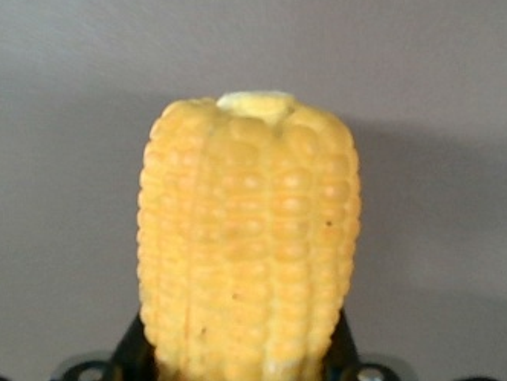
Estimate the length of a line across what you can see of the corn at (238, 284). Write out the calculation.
True size: about 4.4 cm
Edges: (139, 284), (348, 286)
Size in the image = sqrt((348 - 139)^2 + (286 - 284)^2) = 209 px
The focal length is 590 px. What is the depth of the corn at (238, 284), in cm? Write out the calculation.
Depth = focal length * true size / size in the image = 590 * 4.4 / 209 = 12.4 cm
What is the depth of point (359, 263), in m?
0.203
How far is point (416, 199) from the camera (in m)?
0.200
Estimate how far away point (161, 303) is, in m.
0.122
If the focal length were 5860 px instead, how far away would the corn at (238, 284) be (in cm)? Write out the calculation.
Depth = focal length * true size / size in the image = 5860 * 4.4 / 209 = 123.4 cm
